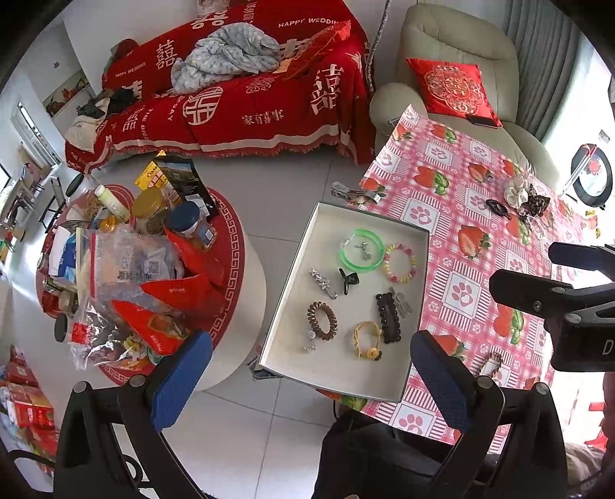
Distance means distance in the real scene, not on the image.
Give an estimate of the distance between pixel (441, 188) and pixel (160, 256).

It's about 71.1cm.

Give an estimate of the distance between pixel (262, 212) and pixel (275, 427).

It's about 96.4cm.

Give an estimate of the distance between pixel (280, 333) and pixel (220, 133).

It's about 122.1cm.

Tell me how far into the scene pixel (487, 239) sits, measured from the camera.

Roughly 39.9cm.

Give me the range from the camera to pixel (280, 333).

The camera is 34.9cm from pixel (280, 333).

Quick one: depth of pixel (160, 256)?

53.7cm from the camera.

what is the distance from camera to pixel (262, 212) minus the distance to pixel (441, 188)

Pixel (262, 212) is farther by 66.6cm.

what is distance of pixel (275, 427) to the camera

About 73.9cm from the camera.

